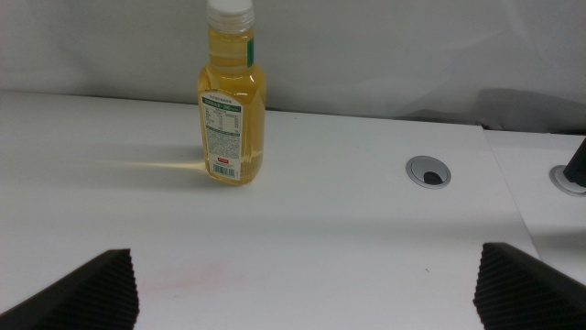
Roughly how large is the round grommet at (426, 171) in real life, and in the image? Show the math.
Actual size ≈ 5.5 cm
Edge pixels: (406, 165), (450, 179)
Size in the image = √((450 − 406)² + (179 − 165)²) = 46 px
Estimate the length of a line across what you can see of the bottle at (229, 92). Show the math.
Actual size ≈ 6.7 cm
Edge pixels: (198, 92), (265, 92)
Size in the image = 265 − 198 = 67 px
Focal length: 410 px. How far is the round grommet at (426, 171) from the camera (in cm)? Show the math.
Distance from the camera = focal length × actual size ÷ size in the image = 410 × 5.5 ÷ 46 = 49.0 cm
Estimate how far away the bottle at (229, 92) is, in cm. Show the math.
Distance from the camera = focal length × actual size ÷ size in the image = 410 × 6.7 ÷ 67 = 41.0 cm
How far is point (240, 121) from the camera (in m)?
0.405
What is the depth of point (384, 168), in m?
0.519
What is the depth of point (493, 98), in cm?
62.0
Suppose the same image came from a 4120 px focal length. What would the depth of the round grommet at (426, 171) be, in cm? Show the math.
Distance from the camera = focal length × actual size ÷ size in the image = 4120 × 5.5 ÷ 46 = 492.6 cm
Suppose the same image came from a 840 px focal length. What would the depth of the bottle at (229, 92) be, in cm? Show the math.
Distance from the camera = focal length × actual size ÷ size in the image = 840 × 6.7 ÷ 67 = 84.0 cm
